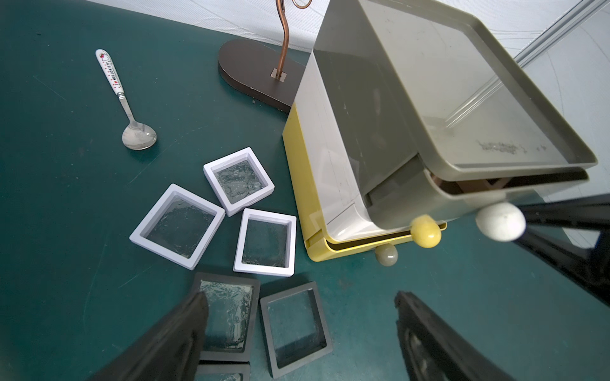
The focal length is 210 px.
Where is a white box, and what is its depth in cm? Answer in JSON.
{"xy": [176, 195], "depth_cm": 25.3}
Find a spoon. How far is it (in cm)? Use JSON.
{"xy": [138, 134], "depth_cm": 26.6}
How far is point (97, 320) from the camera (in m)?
0.194
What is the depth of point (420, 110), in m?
0.131
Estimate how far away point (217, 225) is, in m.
0.255
